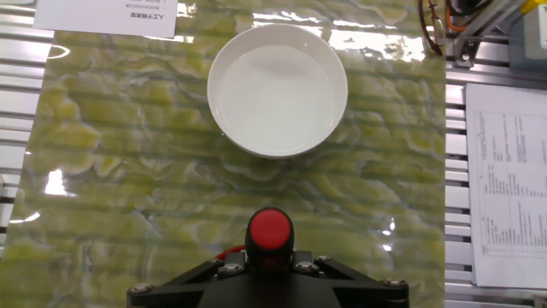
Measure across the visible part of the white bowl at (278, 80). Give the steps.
Real span ≈ 18.3 cm
Edges: (208, 91), (347, 91)
Span in pixels = 347 - 208 = 139 px
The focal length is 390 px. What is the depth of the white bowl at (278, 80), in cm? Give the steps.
Depth = focal length · real span / span in pixels = 390 · 18.3 / 139 = 51.3 cm
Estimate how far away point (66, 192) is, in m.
0.536
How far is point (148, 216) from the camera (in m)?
0.537
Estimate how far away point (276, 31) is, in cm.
52.8
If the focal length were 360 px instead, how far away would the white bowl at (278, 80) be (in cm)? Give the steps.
Depth = focal length · real span / span in pixels = 360 · 18.3 / 139 = 47.4 cm
